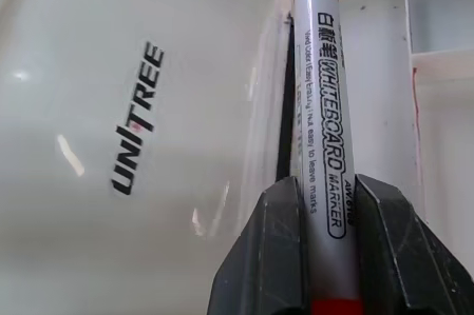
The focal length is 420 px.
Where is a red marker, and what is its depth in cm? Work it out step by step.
Position in the image: (325, 139)
Edge pixels: (298, 138), (349, 134)
Span in pixels = sqrt((349 - 298)^2 + (138 - 134)^2) = 51 px
Physical span: about 1.2 cm
Distance from the camera = focal length * physical span / span in pixels = 420 * 1.2 / 51 = 9.9 cm
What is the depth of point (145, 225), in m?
0.121
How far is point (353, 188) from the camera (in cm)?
9.2
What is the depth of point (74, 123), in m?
0.116
